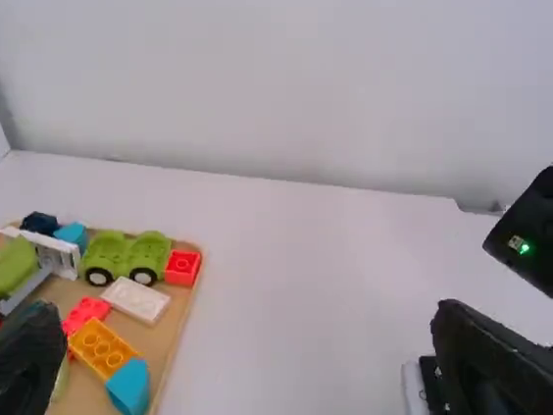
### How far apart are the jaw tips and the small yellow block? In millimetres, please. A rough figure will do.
300 millimeters.

